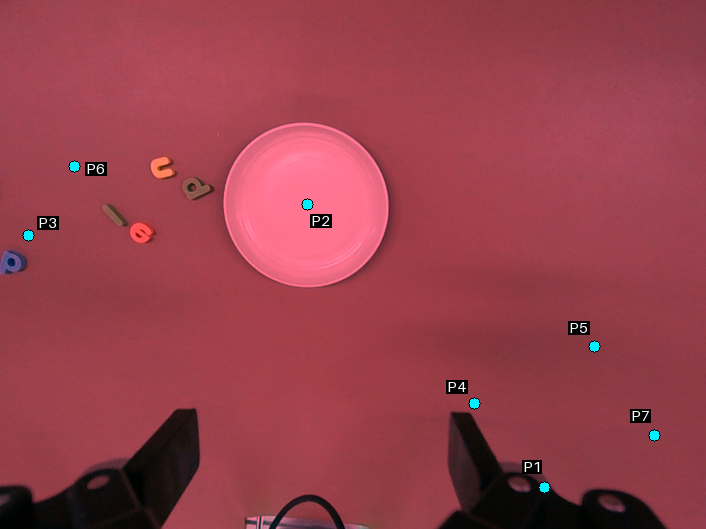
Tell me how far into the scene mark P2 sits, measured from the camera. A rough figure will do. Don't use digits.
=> fifty-three centimetres
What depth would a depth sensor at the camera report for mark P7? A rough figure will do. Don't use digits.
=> sixty-one centimetres
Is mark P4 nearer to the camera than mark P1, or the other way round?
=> mark P1
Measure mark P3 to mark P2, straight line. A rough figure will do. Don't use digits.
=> thirty-seven centimetres
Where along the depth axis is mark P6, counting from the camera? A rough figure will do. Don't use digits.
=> fifty-three centimetres
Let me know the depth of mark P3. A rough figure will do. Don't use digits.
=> fifty-five centimetres
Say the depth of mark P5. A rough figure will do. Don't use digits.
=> fifty-eight centimetres
